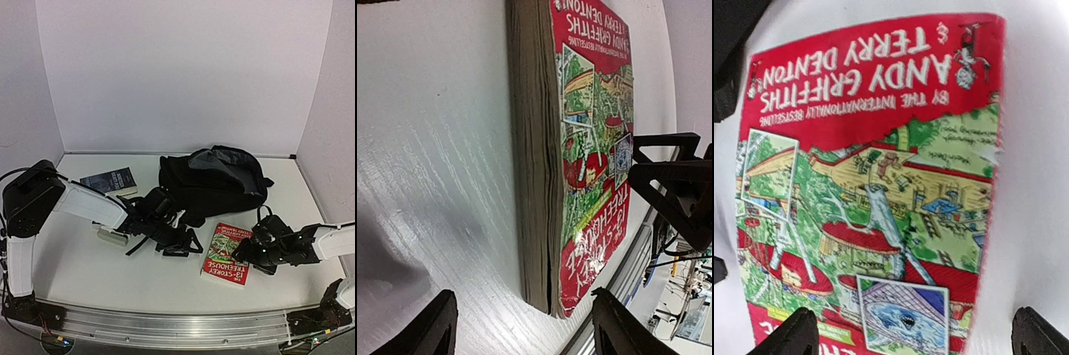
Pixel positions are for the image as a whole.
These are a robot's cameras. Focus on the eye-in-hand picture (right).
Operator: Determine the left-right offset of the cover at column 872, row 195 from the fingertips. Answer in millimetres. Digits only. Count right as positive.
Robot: -20
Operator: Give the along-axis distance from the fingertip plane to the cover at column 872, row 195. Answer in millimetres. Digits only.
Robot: 24
